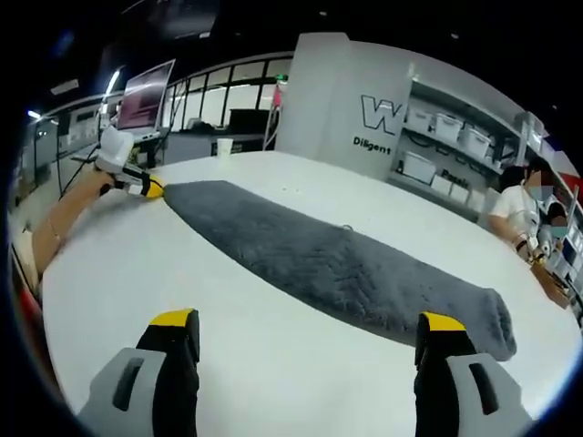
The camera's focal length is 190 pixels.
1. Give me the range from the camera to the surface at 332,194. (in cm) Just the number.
54.8
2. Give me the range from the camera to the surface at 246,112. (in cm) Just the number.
312.7
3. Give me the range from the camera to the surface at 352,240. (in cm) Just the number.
33.0
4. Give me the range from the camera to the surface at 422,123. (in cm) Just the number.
157.3
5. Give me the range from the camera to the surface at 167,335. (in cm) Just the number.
6.4
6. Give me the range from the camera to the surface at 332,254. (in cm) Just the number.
28.4
